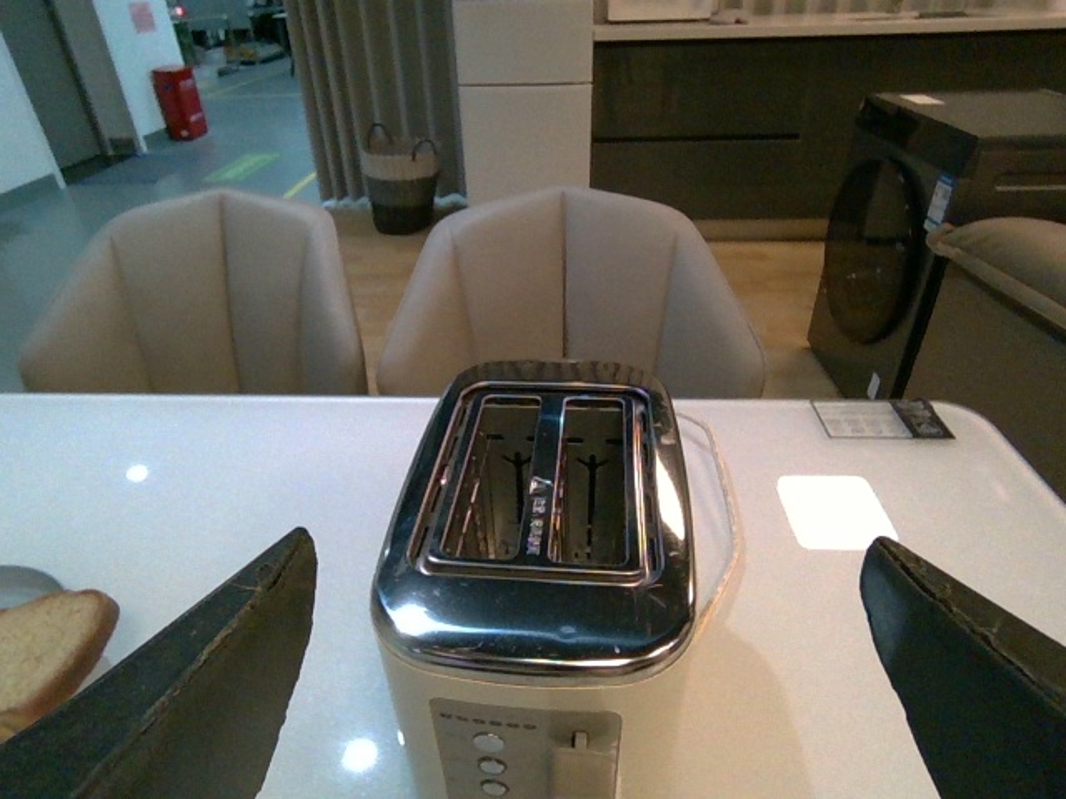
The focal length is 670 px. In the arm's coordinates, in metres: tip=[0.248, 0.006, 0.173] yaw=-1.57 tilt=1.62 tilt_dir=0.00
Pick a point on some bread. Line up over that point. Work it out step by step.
Bread: at (54, 636)
Going straight down, the gripper lands: below the image
Offset right in the image ≈ -0.308 m
Offset up in the image ≈ 0.212 m
Image right, in the arm's axes = (cos(yaw), sin(yaw)) = (cos(-1.57), sin(-1.57)) = (0.001, -1.000)
Image up, in the arm's axes = (-sin(yaw), cos(yaw)) = (1.000, 0.001)
Move = offset right * image right + offset up * image up = -0.308 * (0.001, -1.000) + 0.212 * (1.000, 0.001) = (0.212, 0.308) m
Goal = tip + move = (0.248, 0.006) + (0.212, 0.308) = (0.460, 0.314) m
Length of the move = sqrt(0.212^2 + 0.308^2) = 0.374 m
Lined up before the move (within 0.02 m)? 0.374 >= 0.02, so no
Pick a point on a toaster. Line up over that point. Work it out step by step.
Toaster: at (535, 600)
Going straight down, the gripper lands: below the image
Offset right in the image ≈ -0.012 m
Offset up in the image ≈ 0.141 m
Image right, in the arm's axes = (cos(yaw), sin(yaw)) = (cos(-1.57), sin(-1.57)) = (0.001, -1.000)
Image up, in the arm's axes = (-sin(yaw), cos(yaw)) = (1.000, 0.001)
Move = offset right * image right + offset up * image up = -0.012 * (0.001, -1.000) + 0.141 * (1.000, 0.001) = (0.141, 0.012) m
Goal = tip + move = (0.248, 0.006) + (0.141, 0.012) = (0.389, 0.018) m
Length of the move = sqrt(0.141^2 + 0.012^2) = 0.142 m
Lined up before the move (within 0.02 m)? 0.142 >= 0.02, so no
